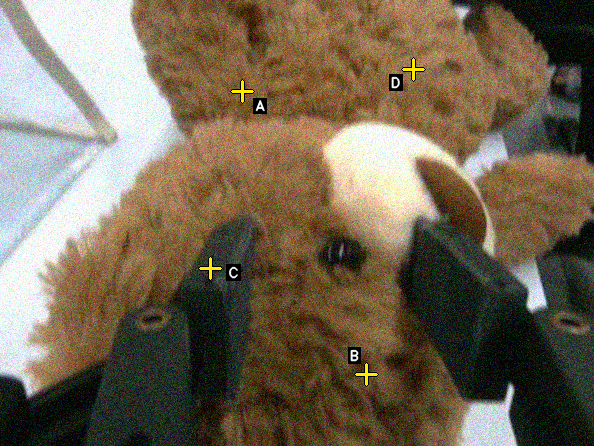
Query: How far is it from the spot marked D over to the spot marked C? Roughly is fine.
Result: About 16 cm.
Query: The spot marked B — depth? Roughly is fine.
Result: It's 9 cm away.
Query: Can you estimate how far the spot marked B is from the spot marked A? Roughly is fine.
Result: Approximately 14 cm.
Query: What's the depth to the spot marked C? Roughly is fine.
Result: Maybe 8 cm.
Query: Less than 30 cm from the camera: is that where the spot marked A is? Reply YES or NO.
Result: YES
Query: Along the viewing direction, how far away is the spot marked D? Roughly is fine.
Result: Depth: 19 cm.
